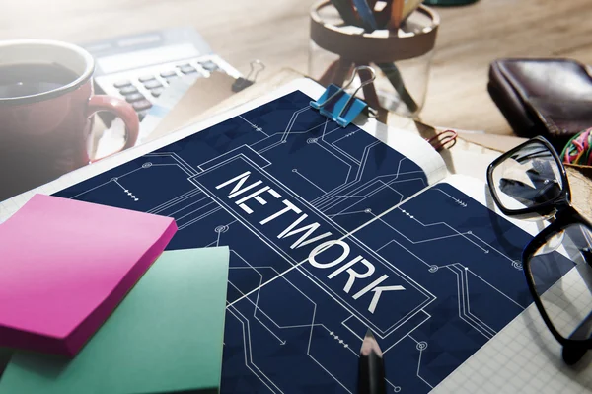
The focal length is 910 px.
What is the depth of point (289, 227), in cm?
56.6
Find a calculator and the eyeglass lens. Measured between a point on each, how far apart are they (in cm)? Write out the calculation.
Calculator: at (151, 64), depth ≈ 77.5 cm
Eyeglass lens: at (528, 178), depth ≈ 61.9 cm
Difference across the image ≈ 29.9 cm
Depth difference = 77.5 - 61.9 = 15.6 cm
Distance = √(difference across the image² + depth difference²) = √(29.9² + 15.6²) = 33.7 cm
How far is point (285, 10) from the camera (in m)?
0.963
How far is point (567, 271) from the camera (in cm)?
54.9
